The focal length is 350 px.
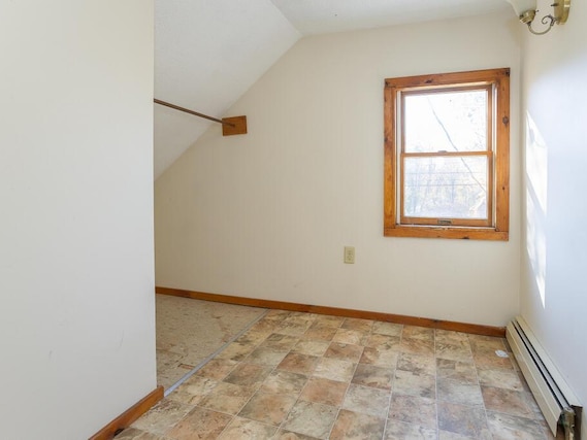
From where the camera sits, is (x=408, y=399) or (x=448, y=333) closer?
(x=408, y=399)

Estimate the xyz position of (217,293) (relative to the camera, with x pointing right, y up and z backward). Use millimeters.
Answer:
(-677, -653, -3100)

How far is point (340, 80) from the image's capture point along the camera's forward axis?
2558 mm

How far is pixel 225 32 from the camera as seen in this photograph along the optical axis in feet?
7.25

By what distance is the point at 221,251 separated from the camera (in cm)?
306

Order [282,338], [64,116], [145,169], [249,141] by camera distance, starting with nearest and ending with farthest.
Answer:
[64,116] < [145,169] < [282,338] < [249,141]

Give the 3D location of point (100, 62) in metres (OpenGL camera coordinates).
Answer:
(-0.71, 0.58, -1.30)

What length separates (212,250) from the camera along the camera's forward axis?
122 inches

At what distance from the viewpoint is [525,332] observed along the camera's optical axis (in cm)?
196

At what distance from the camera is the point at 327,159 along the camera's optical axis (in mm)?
2620

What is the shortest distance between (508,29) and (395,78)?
73 cm

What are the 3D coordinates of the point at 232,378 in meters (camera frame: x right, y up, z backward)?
(-0.32, -0.84, -1.83)

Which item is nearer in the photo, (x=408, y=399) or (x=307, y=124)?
(x=408, y=399)

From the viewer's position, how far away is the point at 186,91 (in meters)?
2.46

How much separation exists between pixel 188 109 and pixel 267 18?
85 cm

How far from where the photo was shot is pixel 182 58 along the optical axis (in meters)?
2.18

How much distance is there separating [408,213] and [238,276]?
1.50 m

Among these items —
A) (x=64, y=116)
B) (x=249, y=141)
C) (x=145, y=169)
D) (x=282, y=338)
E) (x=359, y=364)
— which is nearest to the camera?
(x=64, y=116)

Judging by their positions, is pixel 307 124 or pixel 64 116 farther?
pixel 307 124

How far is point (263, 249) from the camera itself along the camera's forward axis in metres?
2.89

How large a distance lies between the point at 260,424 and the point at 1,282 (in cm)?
108

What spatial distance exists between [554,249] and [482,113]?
1.16m

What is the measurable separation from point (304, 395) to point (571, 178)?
1.50 metres
